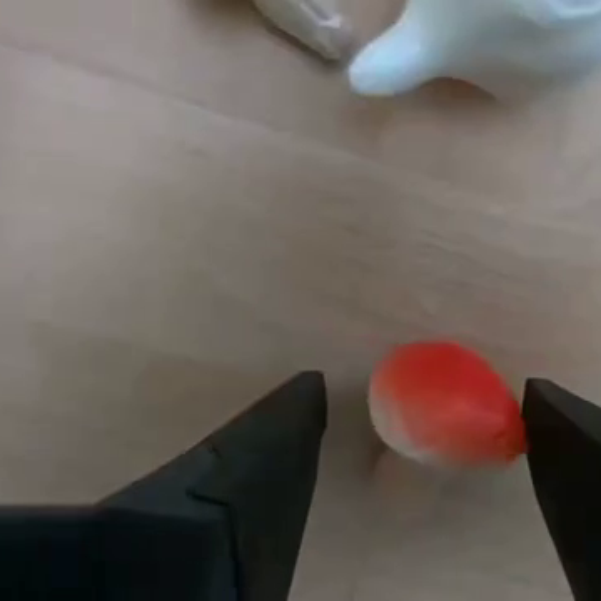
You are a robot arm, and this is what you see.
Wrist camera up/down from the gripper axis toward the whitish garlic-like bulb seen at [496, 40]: up
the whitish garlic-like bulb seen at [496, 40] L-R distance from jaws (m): right: 0.007
